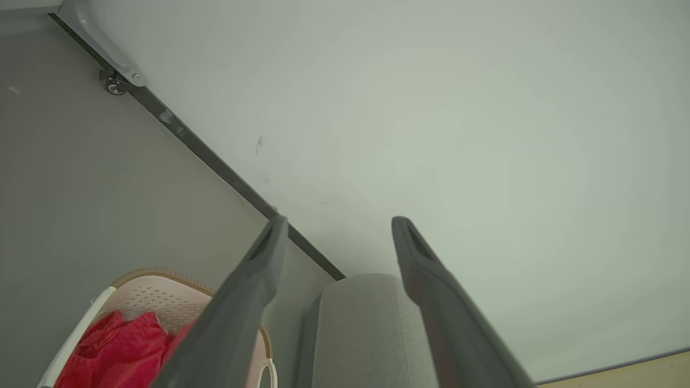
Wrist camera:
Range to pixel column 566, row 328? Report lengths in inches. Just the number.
48.4
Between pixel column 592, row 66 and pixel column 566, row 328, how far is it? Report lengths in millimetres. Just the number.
1269
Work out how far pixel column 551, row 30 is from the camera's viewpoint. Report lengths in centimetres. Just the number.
55.2
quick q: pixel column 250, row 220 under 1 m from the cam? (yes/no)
yes
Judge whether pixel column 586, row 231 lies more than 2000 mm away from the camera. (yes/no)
no
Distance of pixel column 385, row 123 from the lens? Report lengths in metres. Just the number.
0.693
